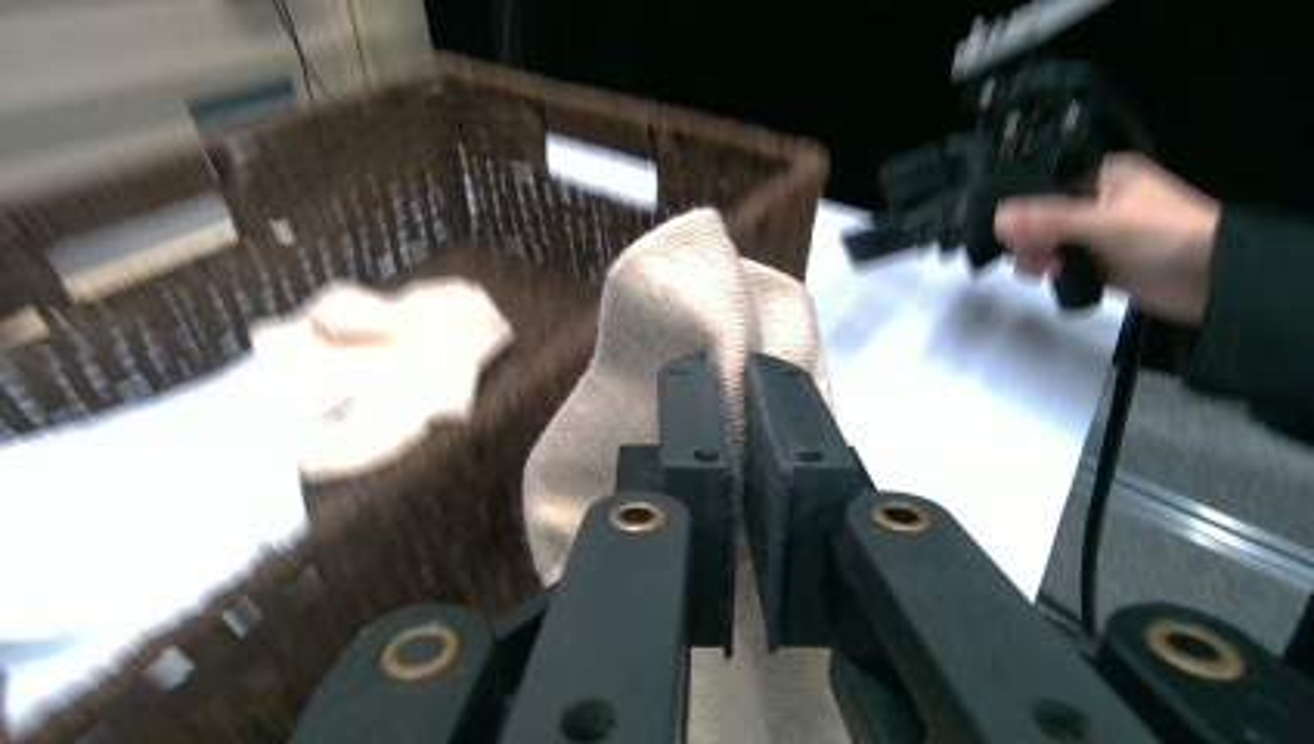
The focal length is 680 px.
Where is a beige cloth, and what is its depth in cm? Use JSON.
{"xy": [379, 354], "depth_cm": 34.3}
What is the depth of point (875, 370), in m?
0.399
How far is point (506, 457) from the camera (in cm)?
18.9
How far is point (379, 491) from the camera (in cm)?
15.5
